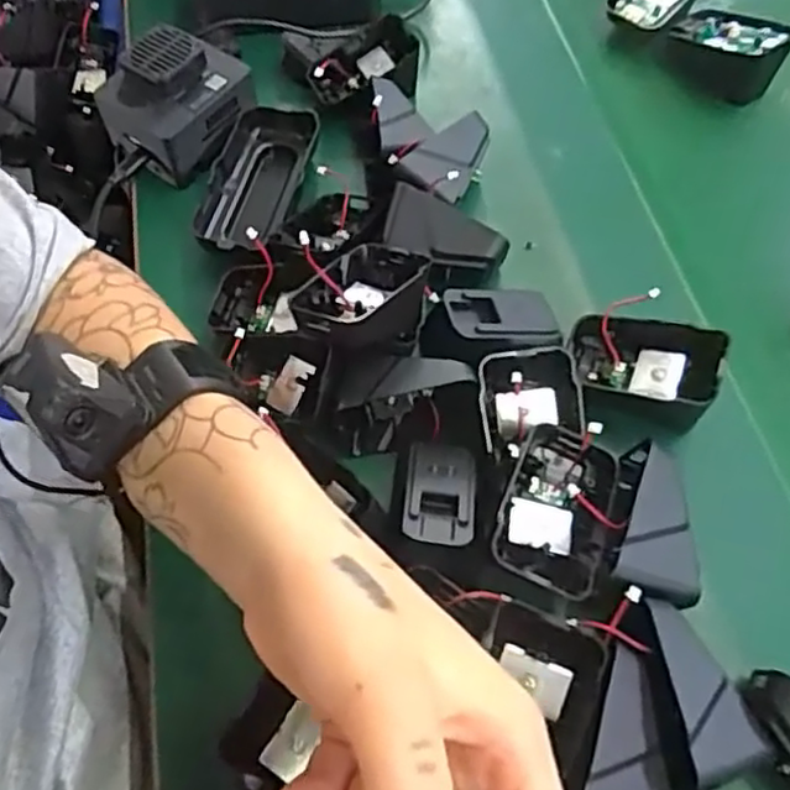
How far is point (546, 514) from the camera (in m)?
0.327
